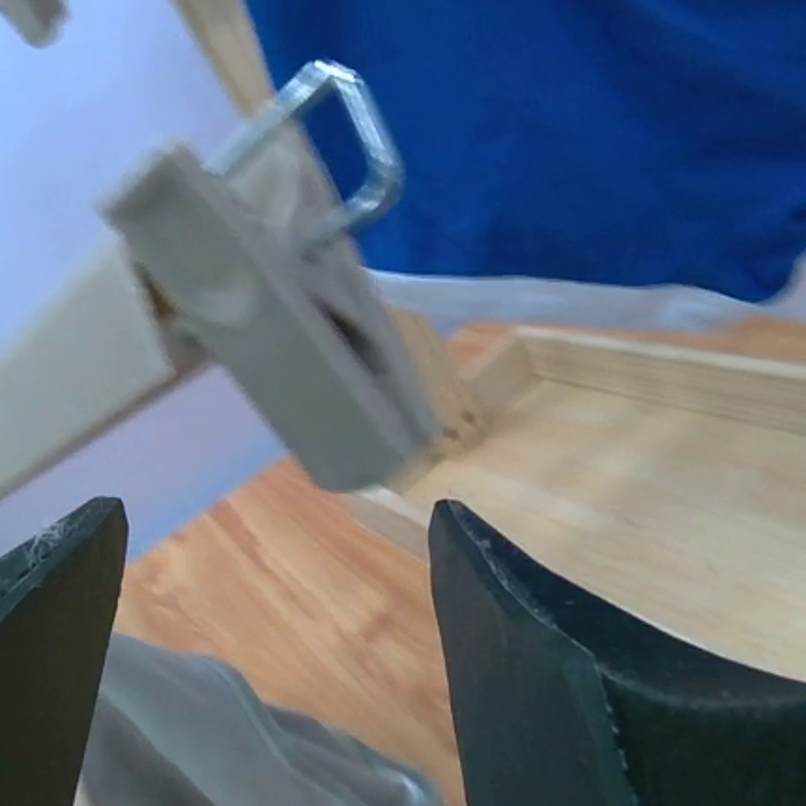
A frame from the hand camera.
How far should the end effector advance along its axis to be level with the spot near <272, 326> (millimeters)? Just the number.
6
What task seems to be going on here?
The gripper seems to be working with a clip on a rack, perhaps to hang or take down clothes.
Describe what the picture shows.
Two dark gripper fingers point toward a grey clip with a metal loop, with blue fabric, a shallow wooden tray and a wood-grain surface behind it.
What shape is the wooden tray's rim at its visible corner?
The rim has straight sides that meet at an angled corner.
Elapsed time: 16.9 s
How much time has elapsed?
16.9 seconds
